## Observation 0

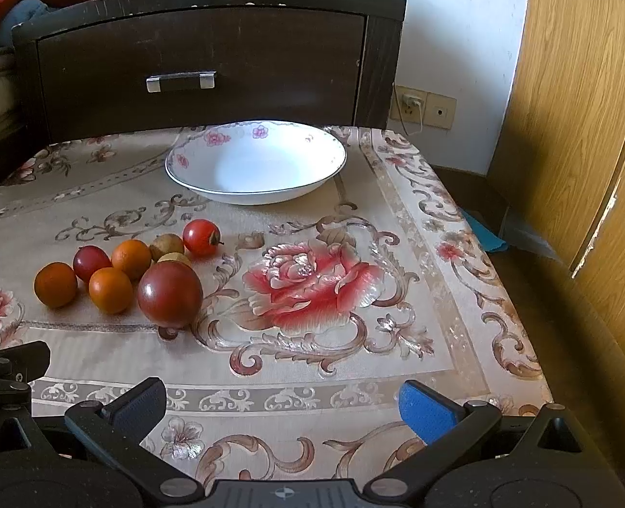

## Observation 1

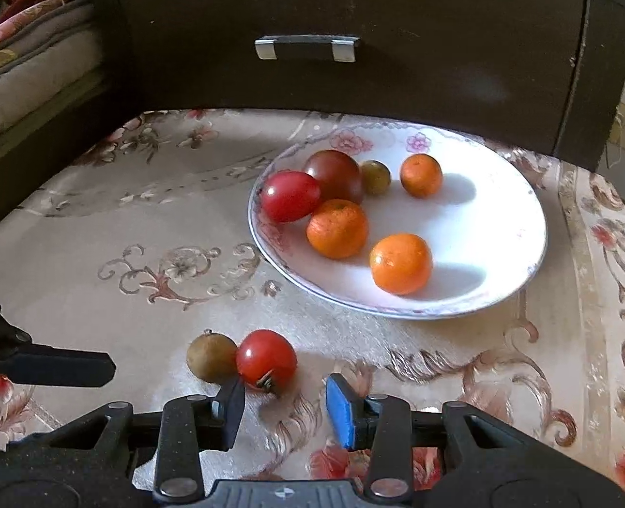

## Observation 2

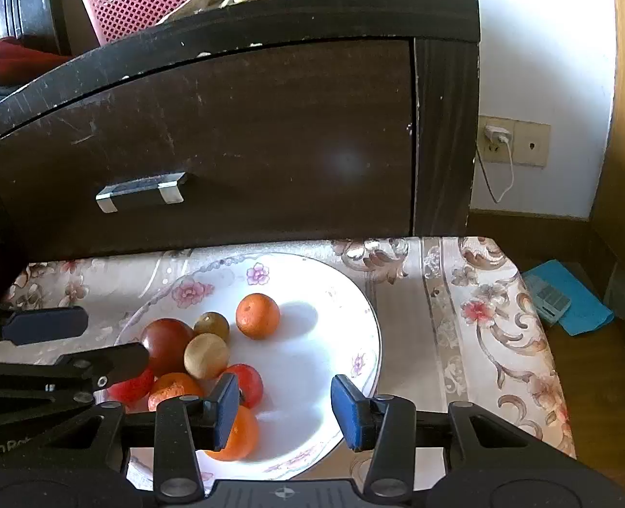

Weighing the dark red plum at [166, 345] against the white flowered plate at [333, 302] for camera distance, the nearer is the dark red plum.
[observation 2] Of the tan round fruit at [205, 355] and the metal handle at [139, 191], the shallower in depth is the tan round fruit.
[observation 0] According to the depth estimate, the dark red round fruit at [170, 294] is 20 cm from the camera.
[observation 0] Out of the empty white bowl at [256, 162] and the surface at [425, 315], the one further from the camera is the empty white bowl at [256, 162].
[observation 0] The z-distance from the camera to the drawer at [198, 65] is 41 cm.
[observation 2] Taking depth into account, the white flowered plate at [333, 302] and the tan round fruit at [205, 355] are 9 cm apart.
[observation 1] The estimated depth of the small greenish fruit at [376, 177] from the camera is 24 cm.
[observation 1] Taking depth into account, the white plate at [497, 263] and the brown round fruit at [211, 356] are 16 cm apart.
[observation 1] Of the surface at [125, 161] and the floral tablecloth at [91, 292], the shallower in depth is the floral tablecloth at [91, 292].
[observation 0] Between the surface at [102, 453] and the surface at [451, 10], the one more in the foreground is the surface at [102, 453].
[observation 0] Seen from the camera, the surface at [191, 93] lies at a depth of 43 cm.
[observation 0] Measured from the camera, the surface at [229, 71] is 42 cm away.
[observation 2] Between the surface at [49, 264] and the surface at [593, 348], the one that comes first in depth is the surface at [49, 264].
